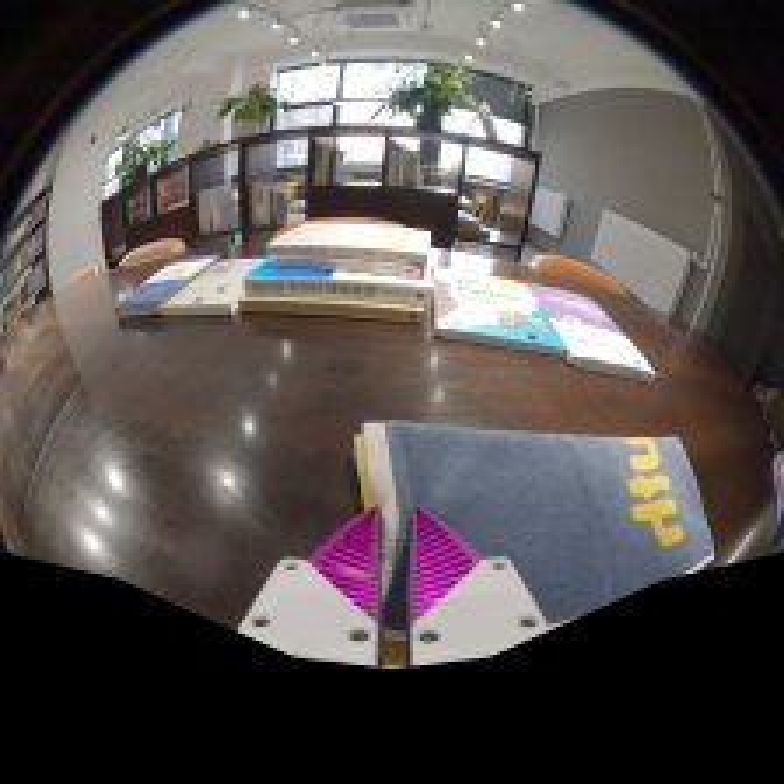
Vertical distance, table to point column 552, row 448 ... 1.9 centimeters
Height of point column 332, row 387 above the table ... 0.0 centimeters
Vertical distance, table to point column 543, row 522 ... 1.8 centimeters
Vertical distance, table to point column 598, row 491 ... 1.8 centimeters
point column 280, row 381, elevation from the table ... 0.0 centimeters
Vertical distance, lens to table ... 18.8 centimeters
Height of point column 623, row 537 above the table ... 1.7 centimeters
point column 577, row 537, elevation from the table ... 1.8 centimeters
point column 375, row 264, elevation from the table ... 5.9 centimeters
